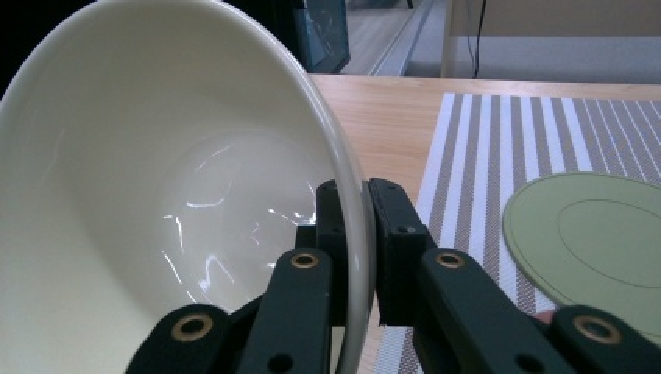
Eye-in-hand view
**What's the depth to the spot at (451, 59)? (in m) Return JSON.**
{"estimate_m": 1.568}

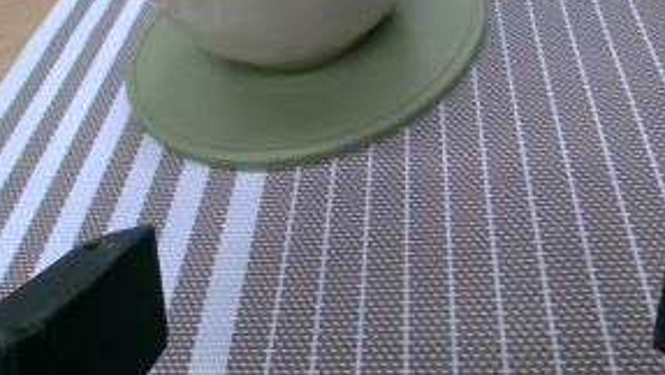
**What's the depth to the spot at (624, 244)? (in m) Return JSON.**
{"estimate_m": 0.136}

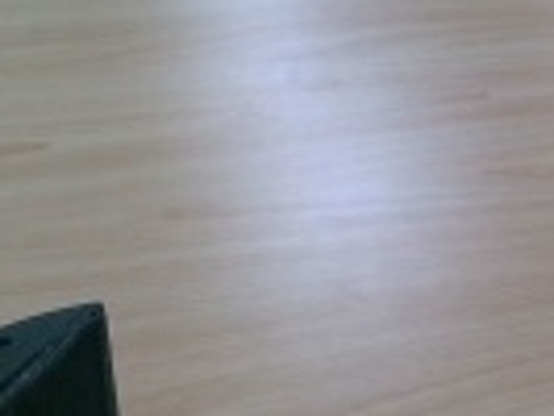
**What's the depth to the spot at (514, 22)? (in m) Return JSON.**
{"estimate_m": 0.449}

